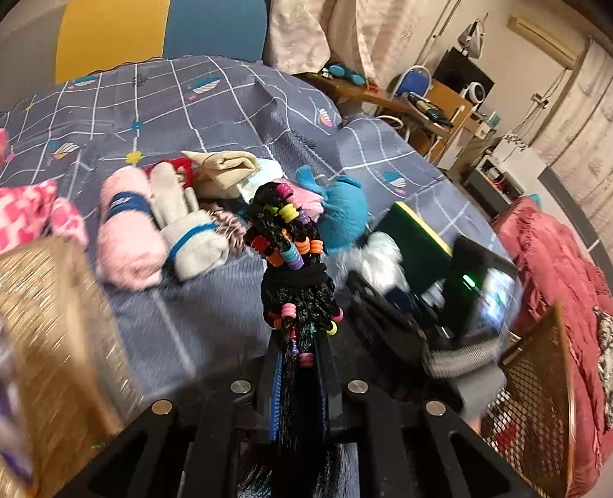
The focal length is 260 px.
1. Please determine how far apart the surface at (490, 186) and the grey-blue bedspread located at (204, 106) are. Report lengths in mm.
From the surface at (490, 186) to the grey-blue bedspread located at (204, 106) it is 2526 mm.
2. Between the beige cloth located at (224, 168) and the surface at (290, 79), what's closest to the camera?
Of the beige cloth located at (224, 168) and the surface at (290, 79), the shallower in depth is the beige cloth located at (224, 168).
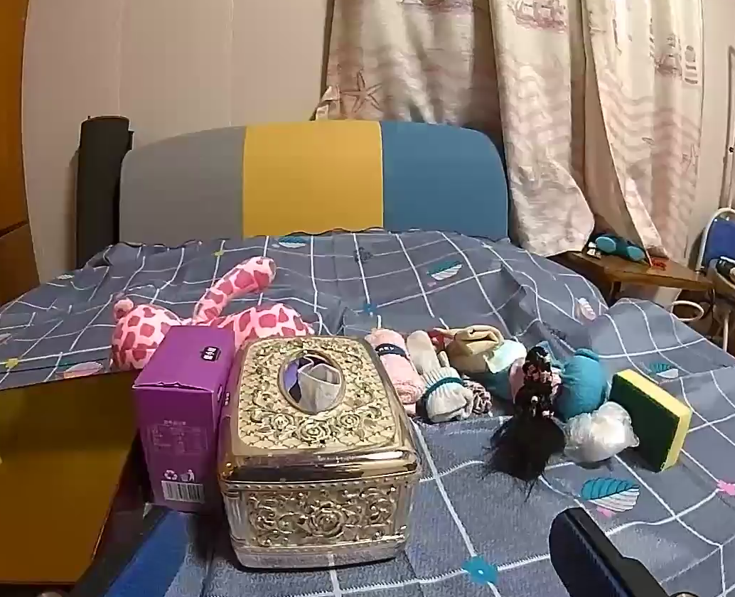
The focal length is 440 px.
3. Please determine how far apart the surface at (212, 179) and the surface at (235, 93) are. Report lengths in mm.
From the surface at (212, 179) to the surface at (235, 93) it is 382 mm.
4. Between the surface at (624, 455) and the surface at (209, 473), what's closest to the camera?
Of the surface at (624, 455) and the surface at (209, 473), the shallower in depth is the surface at (209, 473).
